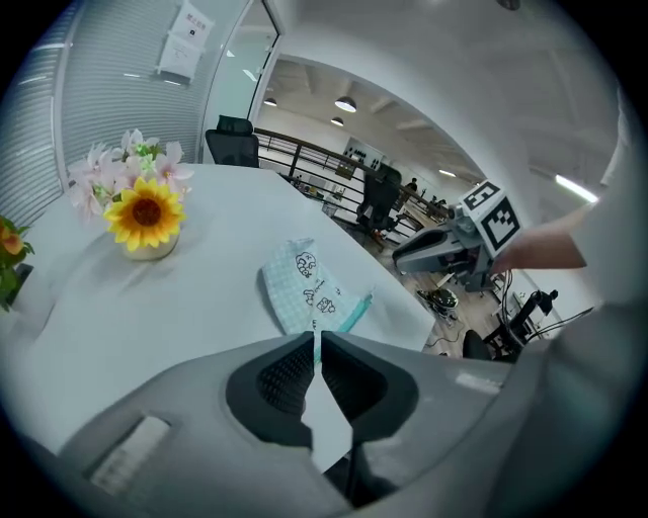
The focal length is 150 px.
Work out how far the spot at pixel (385, 333) is from the camera's viewpoint. Give it in inches. Round it. Roughly 10 inches from the viewpoint.
Point to the pouch. (304, 287)
